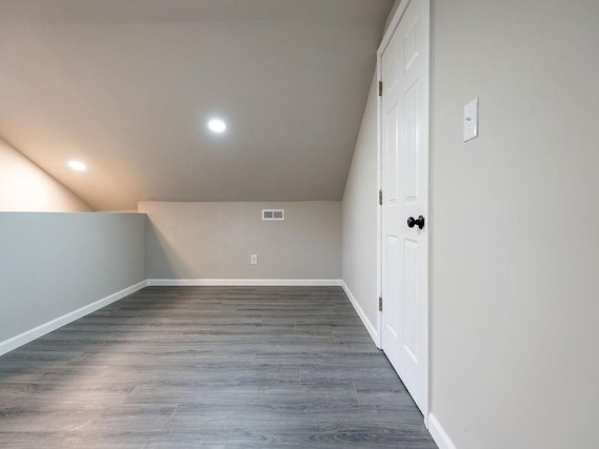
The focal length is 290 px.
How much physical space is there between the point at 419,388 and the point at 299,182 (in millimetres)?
2644

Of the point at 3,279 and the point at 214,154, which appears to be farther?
the point at 214,154

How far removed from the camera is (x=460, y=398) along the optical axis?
108 cm

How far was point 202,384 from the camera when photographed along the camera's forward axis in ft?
5.45

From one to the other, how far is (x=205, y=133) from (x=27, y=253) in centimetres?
180

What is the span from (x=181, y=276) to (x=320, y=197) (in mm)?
2238

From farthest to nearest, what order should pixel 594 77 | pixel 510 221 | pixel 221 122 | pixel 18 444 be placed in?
pixel 221 122 > pixel 18 444 > pixel 510 221 > pixel 594 77

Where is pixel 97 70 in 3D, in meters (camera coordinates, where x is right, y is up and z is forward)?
(-1.67, 1.27, 2.35)

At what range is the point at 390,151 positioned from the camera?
188 cm

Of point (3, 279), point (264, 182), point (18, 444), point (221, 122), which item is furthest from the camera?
point (264, 182)

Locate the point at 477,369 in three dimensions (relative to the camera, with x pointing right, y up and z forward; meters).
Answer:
(0.60, -0.49, 0.99)

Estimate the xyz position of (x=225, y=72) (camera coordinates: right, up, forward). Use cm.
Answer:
(-61, 126, 236)

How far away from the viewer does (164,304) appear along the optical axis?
3168 mm

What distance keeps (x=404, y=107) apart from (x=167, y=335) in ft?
7.86

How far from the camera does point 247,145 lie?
120 inches

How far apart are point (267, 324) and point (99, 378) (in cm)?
126

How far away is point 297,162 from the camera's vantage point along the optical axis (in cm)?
329

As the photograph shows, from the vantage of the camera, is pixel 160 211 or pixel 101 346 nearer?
pixel 101 346

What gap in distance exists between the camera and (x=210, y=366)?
1.86 m

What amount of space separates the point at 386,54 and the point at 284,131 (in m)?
1.19

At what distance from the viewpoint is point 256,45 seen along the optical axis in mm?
2187

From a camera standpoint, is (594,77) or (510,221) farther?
(510,221)

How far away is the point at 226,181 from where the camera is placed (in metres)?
3.60
